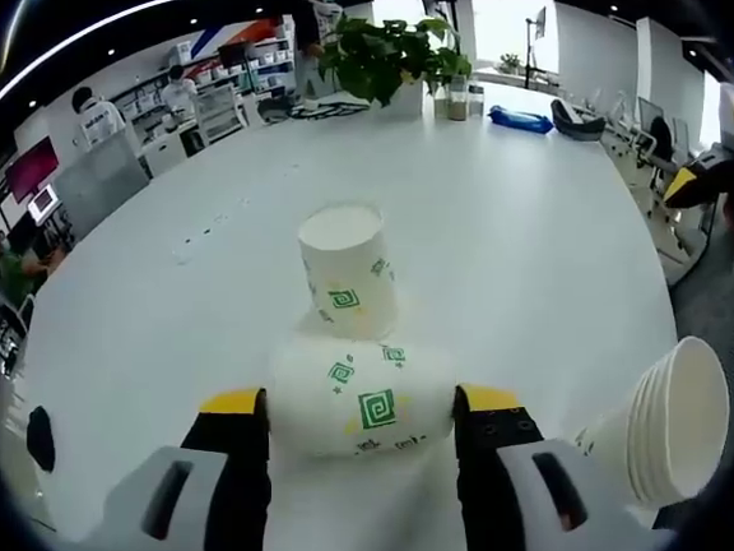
### does the point at 484,360 sit closer to the lens than the point at 237,209 does
Return a boolean.
true

### Tell me the distance from the camera to the point at 382,138. Tell me briefly.
Looks like 509 millimeters.

### Work out which of the point at 526,111 and the point at 297,415 is closer to the camera. Tell me briefly.
Looks like the point at 297,415.

### Between the point at 241,82 and the point at 231,389, which is at greater depth? Answer in a sentence.
The point at 241,82, it's more distant.

### If you measured straight from the point at 237,209 to the point at 526,111 with a ruler, what would you get? Answer in a sentence.
That's roughly 939 millimeters.

### I'd like to know the distance between the point at 241,82 and the point at 297,415. Answer in a sentence.
The distance is about 4390 millimeters.

